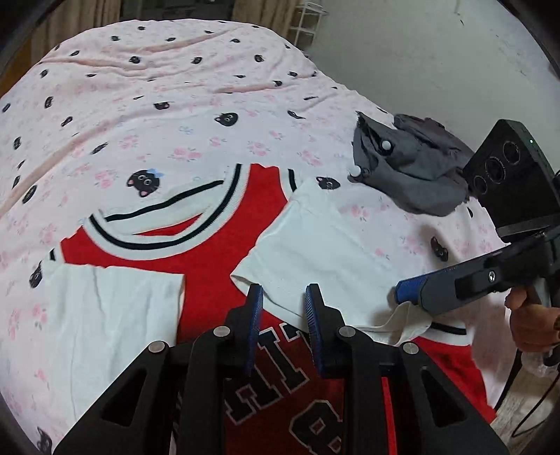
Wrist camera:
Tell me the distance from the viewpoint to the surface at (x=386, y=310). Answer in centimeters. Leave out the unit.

13.7

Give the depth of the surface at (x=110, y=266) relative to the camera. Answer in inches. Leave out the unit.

4.0

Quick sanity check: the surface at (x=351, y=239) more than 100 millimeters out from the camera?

yes

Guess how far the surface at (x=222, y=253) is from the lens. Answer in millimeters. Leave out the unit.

134

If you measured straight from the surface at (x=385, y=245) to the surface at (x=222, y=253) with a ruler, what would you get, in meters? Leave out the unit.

0.142

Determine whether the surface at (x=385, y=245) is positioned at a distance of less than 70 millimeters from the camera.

no

